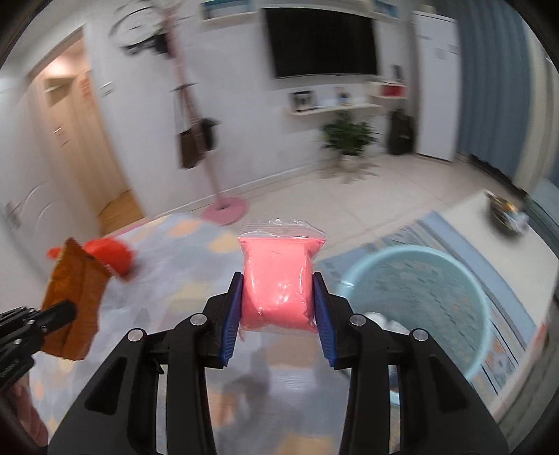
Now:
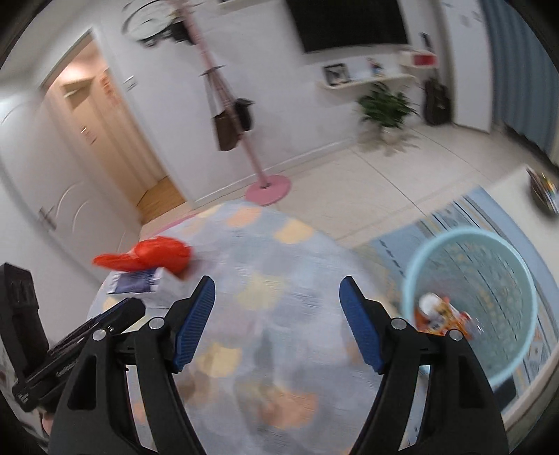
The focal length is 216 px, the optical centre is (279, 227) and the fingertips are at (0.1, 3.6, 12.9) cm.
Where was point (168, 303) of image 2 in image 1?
[109, 302]
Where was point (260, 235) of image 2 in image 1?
[197, 244]
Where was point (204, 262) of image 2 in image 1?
[145, 267]
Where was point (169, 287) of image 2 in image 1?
[112, 287]
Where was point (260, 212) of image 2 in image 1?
[200, 224]
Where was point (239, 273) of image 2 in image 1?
[174, 278]
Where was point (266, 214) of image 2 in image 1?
[205, 226]
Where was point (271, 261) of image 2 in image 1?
[203, 268]
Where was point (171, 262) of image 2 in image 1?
[114, 262]
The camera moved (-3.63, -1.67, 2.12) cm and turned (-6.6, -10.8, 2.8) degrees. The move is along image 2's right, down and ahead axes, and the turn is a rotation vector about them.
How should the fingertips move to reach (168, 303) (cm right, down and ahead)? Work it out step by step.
In image 1: (109, 302)
Lens distortion: too large to triangulate
Estimated depth ~ 25.1 cm
Right of the camera ~ -15.0 cm
Down from the camera ~ 10.2 cm
From the fingertips = (right, down, depth) - fingertips = (-15.0, 10.2, 25.1) - (0.1, 3.6, 12.9) = (-15.1, 6.6, 12.2) cm
Would the fingertips close on that exact spot? no
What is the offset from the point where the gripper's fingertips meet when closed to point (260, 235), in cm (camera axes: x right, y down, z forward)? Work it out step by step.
In image 1: (197, 244)
Lens distortion: too large to triangulate
Estimated depth ~ 30.1 cm
Right of the camera = (x - centre x) * depth / focal length = (260 - 279) * 30.1 / 216 = -2.6 cm
Down from the camera = (y - centre y) * depth / focal length = (235 - 227) * 30.1 / 216 = 1.1 cm
From the fingertips = (right, down, depth) - fingertips = (-2.6, 1.1, 30.1) - (0.1, 3.6, 12.9) = (-2.7, -2.5, 17.2) cm
Would the fingertips close on that exact spot? no
